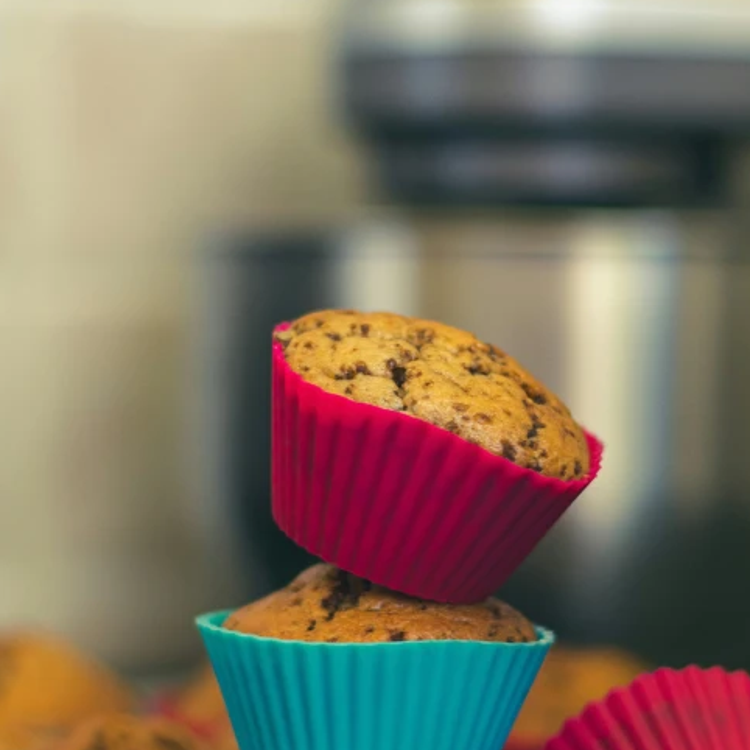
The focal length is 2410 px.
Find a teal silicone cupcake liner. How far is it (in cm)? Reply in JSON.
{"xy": [371, 713], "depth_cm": 47.3}
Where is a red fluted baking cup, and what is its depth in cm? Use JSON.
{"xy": [403, 494], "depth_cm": 47.0}
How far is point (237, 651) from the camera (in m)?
0.481
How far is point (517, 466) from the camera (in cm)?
46.6
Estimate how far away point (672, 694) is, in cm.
49.6
